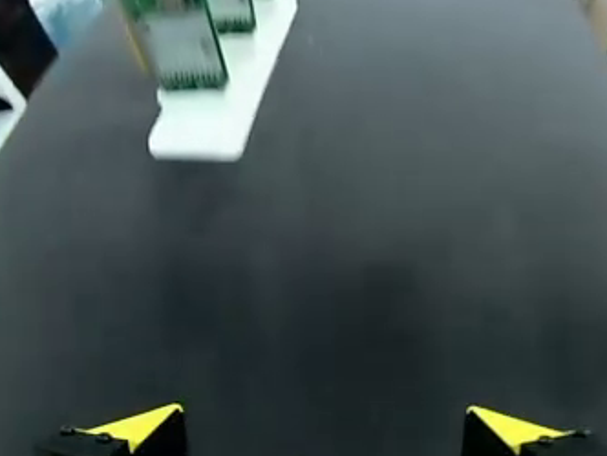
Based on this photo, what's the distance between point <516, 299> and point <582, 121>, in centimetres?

21.1 centimetres

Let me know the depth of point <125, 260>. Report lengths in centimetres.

25.2 centimetres

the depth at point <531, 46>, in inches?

13.4 inches

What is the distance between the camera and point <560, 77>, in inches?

12.5 inches

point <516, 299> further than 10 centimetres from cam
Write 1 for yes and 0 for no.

1

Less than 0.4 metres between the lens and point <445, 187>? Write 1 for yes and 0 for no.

1

